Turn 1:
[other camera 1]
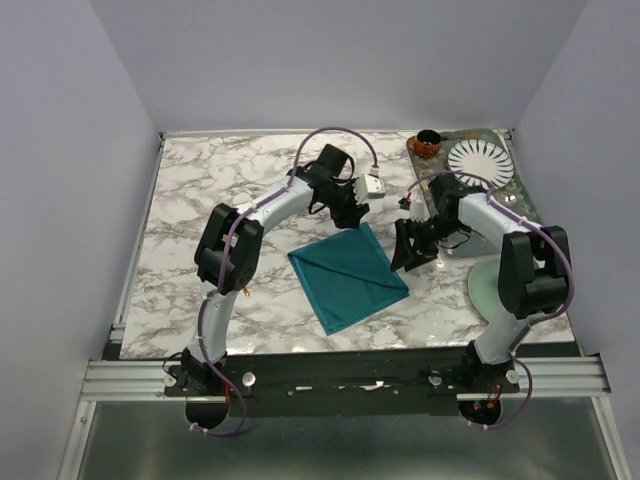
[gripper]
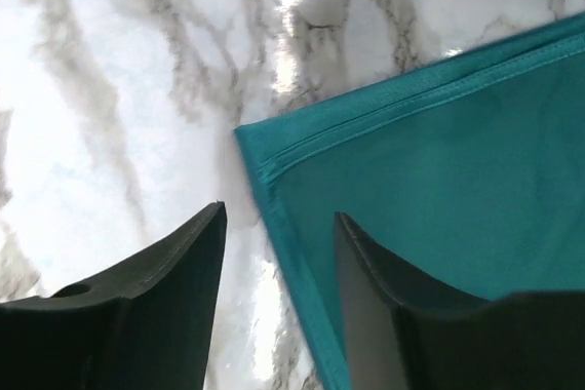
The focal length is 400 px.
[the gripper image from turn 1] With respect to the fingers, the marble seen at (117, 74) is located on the left.
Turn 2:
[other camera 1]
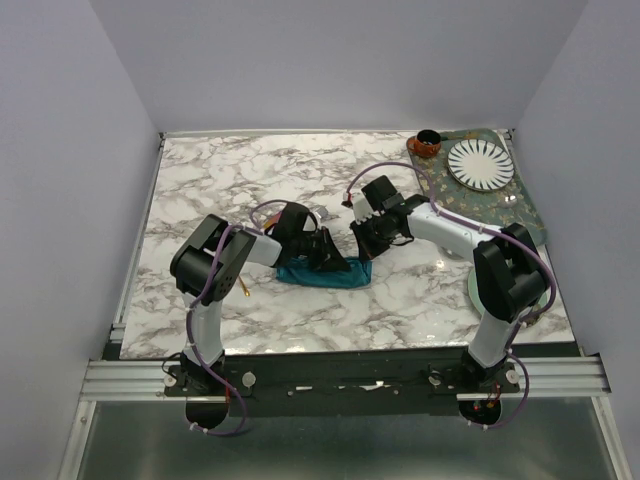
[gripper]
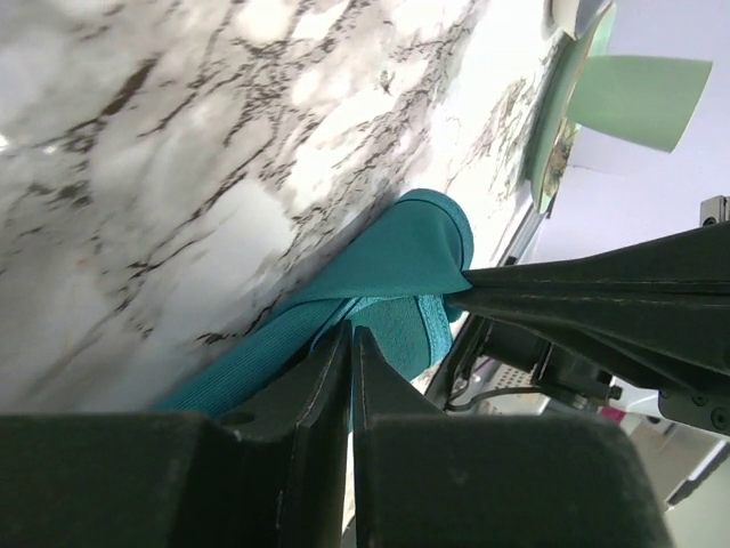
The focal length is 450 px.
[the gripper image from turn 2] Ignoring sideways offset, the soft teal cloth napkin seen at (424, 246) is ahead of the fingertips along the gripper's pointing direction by 24 mm.
